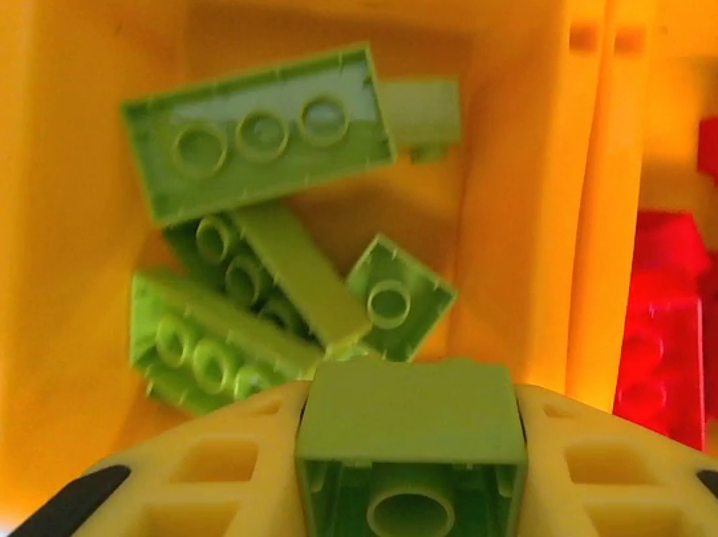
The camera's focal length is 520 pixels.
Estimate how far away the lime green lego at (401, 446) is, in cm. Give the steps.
Actual size ≈ 3.0 cm
Edges: (296, 446), (524, 446)
Apparent size = 524 − 296 = 228 px
Distance from the camera = focal length × actual size ÷ apparent size = 520 × 3.0 ÷ 228 = 6.8 cm
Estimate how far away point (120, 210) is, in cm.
13.4
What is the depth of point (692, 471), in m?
0.064
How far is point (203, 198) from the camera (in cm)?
13.2
